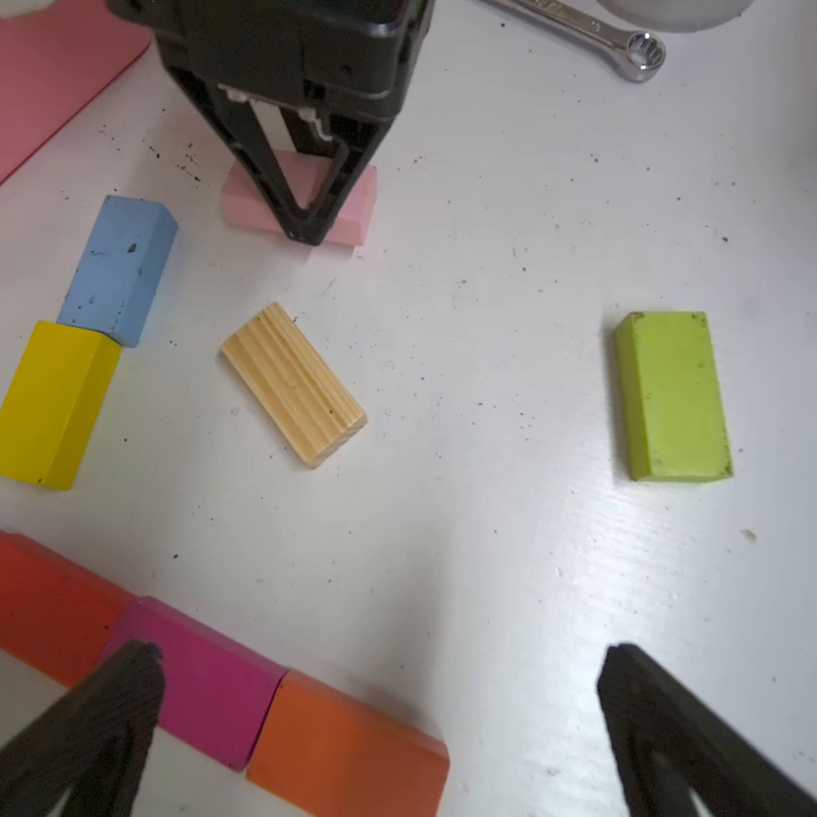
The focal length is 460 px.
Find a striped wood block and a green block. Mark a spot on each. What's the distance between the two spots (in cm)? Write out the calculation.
Striped wood block: pixel (294, 385), depth: about 17.5 cm
Green block: pixel (673, 396), depth: about 16.7 cm
Difference across the image: about 14.1 cm
Depth difference = 17.5 - 16.7 = 0.8 cm
Distance = sqrt(difference across the image^2 + depth difference^2) = sqrt(14.1^2 + 0.8^2) = 14.1 cm
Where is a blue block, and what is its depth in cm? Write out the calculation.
Position in the image: (119, 269)
Edge pixels: (97, 332), (146, 200)
Span in pixels = sqrt((146 - 97)^2 + (332 - 200)^2) = 141 px
Real span: about 5.9 cm
Distance = focal length * real span / span in pixels = 460 * 5.9 / 141 = 19.2 cm
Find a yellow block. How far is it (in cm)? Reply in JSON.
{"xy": [51, 404], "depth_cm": 17.9}
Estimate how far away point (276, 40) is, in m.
0.098
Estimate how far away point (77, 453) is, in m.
0.185
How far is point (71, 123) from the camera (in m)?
0.231
